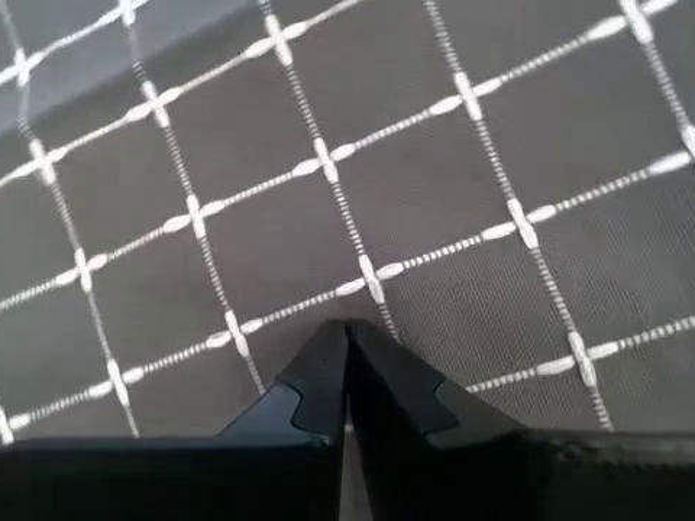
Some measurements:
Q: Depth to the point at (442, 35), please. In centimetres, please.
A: 11.1 cm
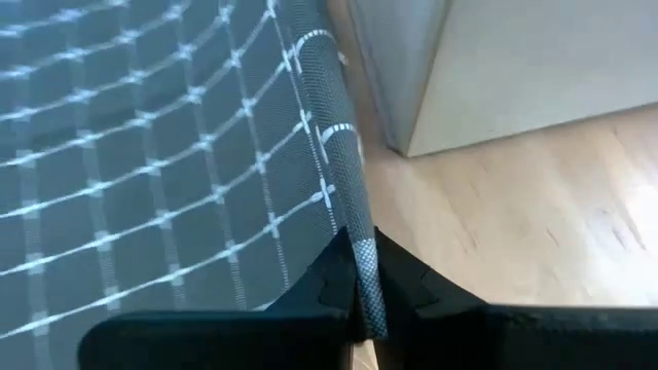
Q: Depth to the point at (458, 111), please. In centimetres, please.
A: 14.2 cm
